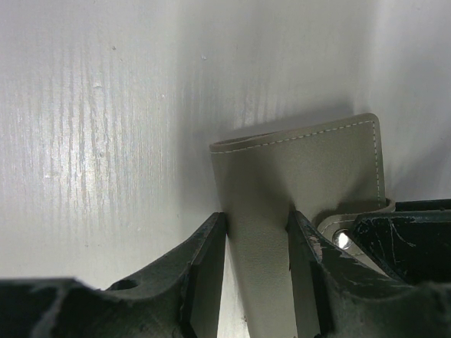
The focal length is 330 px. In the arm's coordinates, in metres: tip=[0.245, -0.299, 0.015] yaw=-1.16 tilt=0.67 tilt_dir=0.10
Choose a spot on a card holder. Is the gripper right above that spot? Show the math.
Card holder: at (292, 168)
Where the gripper would land: (257, 218)
Offset right in the picture ~ 0.015 m
Offset up in the picture ~ 0.024 m
Picture right, in the arm's axes = (cos(yaw), sin(yaw)) = (cos(-1.16), sin(-1.16)) = (0.399, -0.917)
Picture up, in the arm's axes = (-sin(yaw), cos(yaw)) = (0.917, 0.399)
Move = offset right * picture right + offset up * picture up = 0.015 * (0.399, -0.917) + 0.024 * (0.917, 0.399) = (0.028, -0.004) m
New position = tip + move = (0.245, -0.299) + (0.028, -0.004) = (0.273, -0.303) m
Distance to move = sqrt(0.028**2 + (-0.004)**2) = 0.028 m
Lined up (within 0.02 m)? 0.028 >= 0.02, so no
